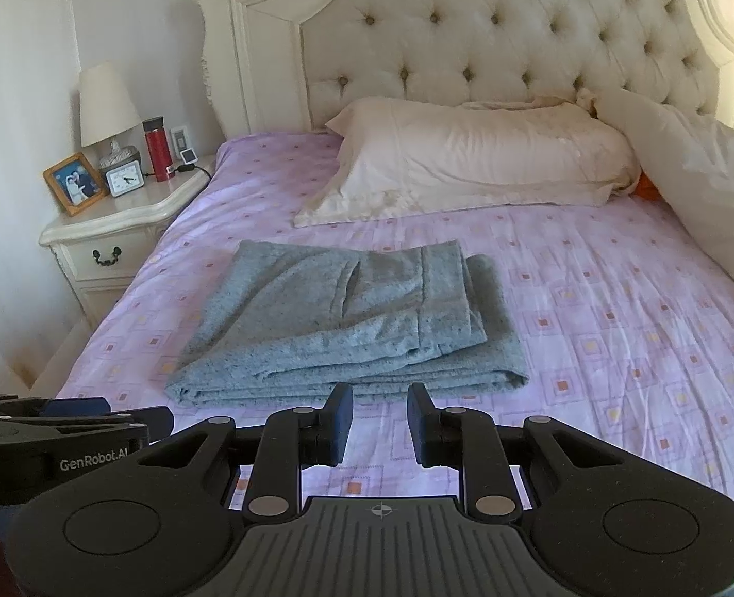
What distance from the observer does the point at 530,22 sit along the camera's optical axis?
74.8 cm

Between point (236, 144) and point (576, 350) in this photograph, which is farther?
point (236, 144)

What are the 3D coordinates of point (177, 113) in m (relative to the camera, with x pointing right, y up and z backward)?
(-0.592, 0.577, -1.017)

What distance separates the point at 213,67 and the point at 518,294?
1013mm

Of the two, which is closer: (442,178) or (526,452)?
(526,452)

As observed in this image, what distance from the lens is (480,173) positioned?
63.9 centimetres

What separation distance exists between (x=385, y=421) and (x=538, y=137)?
60.1 centimetres

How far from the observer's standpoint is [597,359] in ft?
0.995

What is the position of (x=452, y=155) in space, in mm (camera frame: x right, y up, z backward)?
(146, 248, -636)

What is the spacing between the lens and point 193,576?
0.129ft

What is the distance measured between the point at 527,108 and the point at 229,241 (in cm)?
80.0

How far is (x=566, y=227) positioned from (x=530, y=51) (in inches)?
24.02

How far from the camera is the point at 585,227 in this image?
523mm

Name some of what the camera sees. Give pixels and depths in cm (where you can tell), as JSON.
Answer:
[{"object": "cream duvet", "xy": [720, 193]}, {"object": "tufted headboard", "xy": [487, 48], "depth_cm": 80.5}]

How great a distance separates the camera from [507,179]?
639 mm

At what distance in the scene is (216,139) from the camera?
1.072 meters

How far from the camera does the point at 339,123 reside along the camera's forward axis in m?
0.877

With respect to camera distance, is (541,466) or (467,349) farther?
(467,349)
